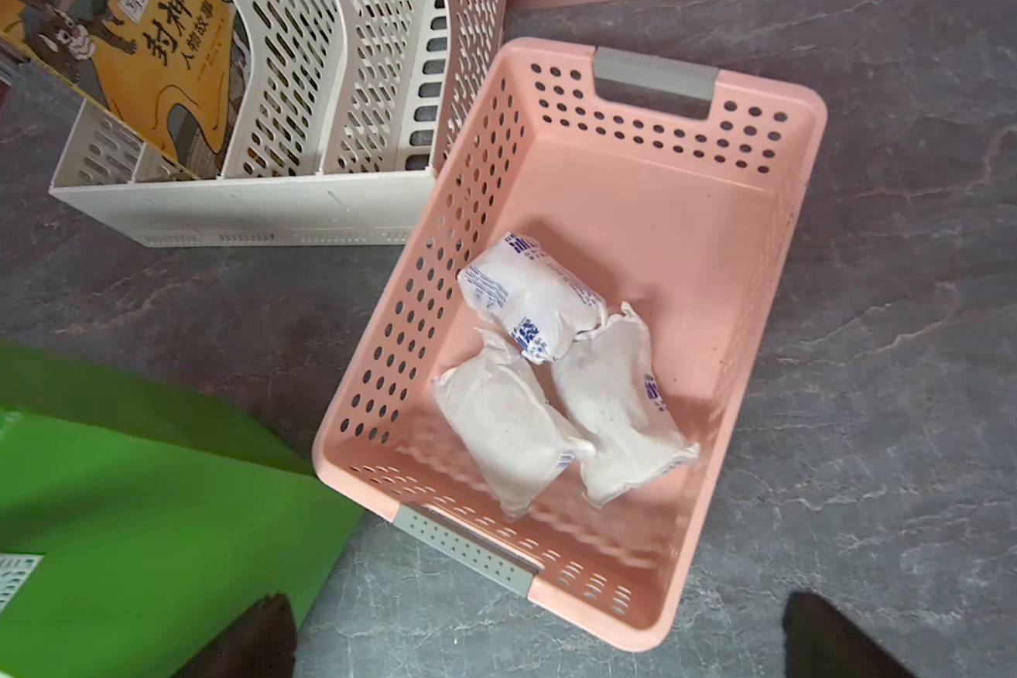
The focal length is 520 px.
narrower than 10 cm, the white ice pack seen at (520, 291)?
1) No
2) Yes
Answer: 2
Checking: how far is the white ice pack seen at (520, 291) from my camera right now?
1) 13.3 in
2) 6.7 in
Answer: 1
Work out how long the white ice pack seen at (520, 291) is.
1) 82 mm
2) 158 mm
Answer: 1
